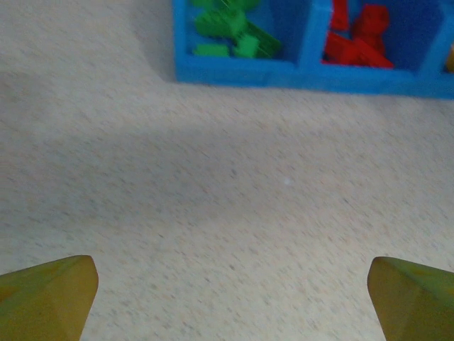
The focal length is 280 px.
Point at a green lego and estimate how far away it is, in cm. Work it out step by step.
Position in the image: (210, 50)
Opposite edges: (194, 50), (228, 50)
Size in the image = 228 − 194 = 34 px
Actual size ≈ 4.3 cm
Distance = focal length × actual size / size in the image = 280 × 4.3 / 34 = 35.4 cm
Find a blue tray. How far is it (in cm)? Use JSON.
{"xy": [418, 38], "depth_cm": 34.7}
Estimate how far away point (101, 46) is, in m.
0.369
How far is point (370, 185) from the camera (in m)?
0.338
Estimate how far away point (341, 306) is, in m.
0.282
